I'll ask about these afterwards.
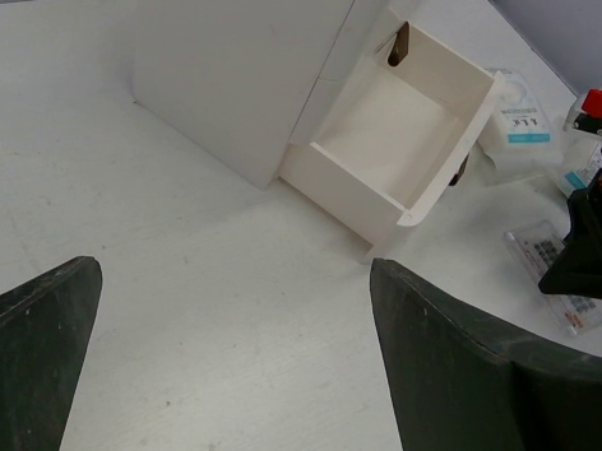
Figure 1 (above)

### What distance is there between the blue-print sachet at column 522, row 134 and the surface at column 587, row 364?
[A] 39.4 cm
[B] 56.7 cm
[B] 56.7 cm

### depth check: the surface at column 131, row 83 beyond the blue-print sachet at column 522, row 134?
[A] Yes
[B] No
[B] No

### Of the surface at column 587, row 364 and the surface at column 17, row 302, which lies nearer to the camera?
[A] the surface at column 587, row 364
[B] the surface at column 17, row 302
[A] the surface at column 587, row 364

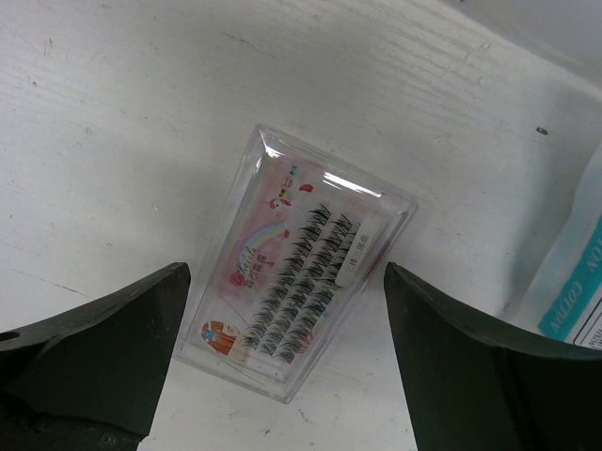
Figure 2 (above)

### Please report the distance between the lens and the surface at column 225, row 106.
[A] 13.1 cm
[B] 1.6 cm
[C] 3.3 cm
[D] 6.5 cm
[A] 13.1 cm

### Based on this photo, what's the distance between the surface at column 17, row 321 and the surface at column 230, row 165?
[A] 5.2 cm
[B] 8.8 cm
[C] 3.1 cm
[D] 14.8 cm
[D] 14.8 cm

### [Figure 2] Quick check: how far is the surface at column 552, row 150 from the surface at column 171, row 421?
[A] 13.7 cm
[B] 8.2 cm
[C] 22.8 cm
[C] 22.8 cm

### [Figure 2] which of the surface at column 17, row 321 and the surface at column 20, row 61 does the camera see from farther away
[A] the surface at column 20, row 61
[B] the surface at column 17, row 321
[B] the surface at column 17, row 321

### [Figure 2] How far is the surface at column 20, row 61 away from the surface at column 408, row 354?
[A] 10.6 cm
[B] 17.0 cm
[B] 17.0 cm

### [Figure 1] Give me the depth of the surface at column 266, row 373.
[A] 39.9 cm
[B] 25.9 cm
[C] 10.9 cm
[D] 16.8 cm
[A] 39.9 cm

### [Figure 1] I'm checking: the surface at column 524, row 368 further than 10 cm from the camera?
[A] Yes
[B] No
[B] No

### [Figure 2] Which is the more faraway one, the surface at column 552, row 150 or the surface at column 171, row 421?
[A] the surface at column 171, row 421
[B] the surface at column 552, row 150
[A] the surface at column 171, row 421

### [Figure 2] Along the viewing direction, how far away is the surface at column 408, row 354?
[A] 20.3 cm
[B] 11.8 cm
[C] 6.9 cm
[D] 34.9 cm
[B] 11.8 cm

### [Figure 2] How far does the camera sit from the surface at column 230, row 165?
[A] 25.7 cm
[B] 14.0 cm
[B] 14.0 cm

